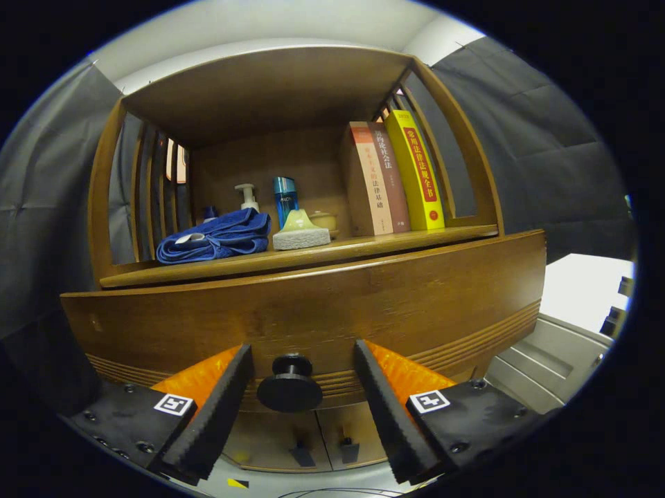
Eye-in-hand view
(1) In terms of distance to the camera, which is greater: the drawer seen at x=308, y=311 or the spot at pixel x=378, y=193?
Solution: the spot at pixel x=378, y=193
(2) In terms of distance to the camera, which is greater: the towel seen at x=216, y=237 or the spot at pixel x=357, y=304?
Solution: the towel seen at x=216, y=237
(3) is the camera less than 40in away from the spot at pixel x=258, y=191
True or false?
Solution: true
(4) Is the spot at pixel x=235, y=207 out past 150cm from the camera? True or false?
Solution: false
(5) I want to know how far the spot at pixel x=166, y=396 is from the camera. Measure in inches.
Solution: 2.1in
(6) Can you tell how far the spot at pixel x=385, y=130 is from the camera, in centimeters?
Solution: 44.4cm
